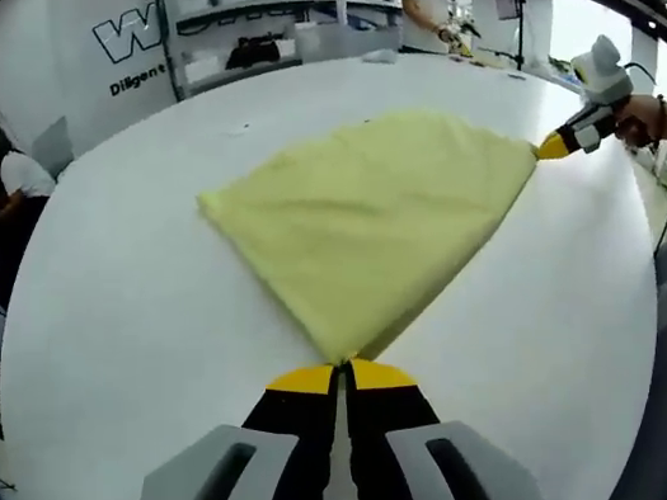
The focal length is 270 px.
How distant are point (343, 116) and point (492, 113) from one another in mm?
290

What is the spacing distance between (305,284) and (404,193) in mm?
117

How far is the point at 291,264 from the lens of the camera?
176 millimetres

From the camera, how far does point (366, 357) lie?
13.1cm

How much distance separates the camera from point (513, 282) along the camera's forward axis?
0.155 metres

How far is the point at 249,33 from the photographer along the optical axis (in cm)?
194.0

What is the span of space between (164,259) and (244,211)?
8.2cm

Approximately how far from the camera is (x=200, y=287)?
0.173 meters

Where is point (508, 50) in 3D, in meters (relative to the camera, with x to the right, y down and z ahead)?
(1.368, -1.538, 1.311)

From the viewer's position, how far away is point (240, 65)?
164.6 cm

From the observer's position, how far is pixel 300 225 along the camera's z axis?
19.8 centimetres

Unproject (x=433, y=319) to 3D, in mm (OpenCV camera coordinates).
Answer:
(58, 40, 145)

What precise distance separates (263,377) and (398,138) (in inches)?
11.23

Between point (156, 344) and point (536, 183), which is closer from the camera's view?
point (156, 344)

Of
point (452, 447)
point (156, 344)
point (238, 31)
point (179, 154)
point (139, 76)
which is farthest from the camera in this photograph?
point (238, 31)

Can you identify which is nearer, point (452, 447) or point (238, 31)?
point (452, 447)

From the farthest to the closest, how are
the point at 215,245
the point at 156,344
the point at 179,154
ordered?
the point at 179,154, the point at 215,245, the point at 156,344

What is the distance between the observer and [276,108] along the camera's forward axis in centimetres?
45.0

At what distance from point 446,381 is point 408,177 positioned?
0.179 meters

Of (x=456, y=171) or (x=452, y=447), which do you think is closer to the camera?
(x=452, y=447)

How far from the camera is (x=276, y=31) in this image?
6.859ft

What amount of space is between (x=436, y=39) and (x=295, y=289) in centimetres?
184.3

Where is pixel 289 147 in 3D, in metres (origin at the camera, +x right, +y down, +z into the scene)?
(-0.054, -0.124, 0.308)
